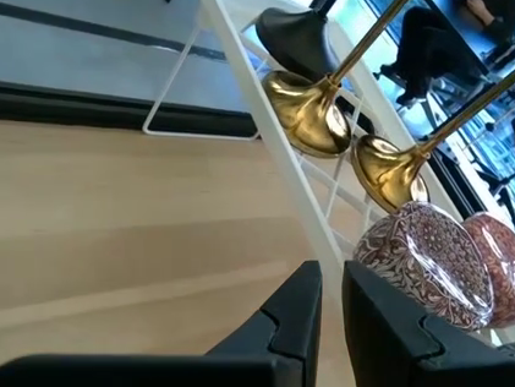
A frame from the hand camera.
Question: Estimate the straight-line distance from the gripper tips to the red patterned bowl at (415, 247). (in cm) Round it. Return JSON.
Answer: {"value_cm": 7}

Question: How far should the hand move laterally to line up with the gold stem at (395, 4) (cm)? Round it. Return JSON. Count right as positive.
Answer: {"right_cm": 4}

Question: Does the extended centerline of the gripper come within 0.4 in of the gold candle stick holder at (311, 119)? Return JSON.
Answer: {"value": false}

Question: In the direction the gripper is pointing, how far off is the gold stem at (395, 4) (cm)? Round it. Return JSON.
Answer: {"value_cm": 13}

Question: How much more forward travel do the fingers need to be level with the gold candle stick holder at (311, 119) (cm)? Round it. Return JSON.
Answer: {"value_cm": 14}

